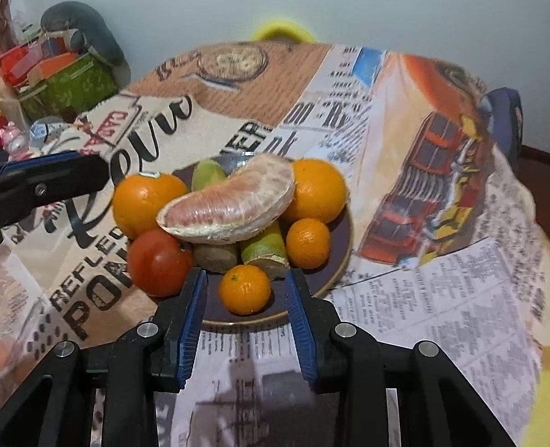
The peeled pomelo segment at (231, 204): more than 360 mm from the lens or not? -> Nope
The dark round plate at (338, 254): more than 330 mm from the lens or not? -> Nope
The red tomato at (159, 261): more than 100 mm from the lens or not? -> Yep
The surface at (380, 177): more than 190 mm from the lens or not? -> Yep
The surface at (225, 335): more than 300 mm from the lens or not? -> Nope
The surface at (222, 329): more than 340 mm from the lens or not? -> Nope
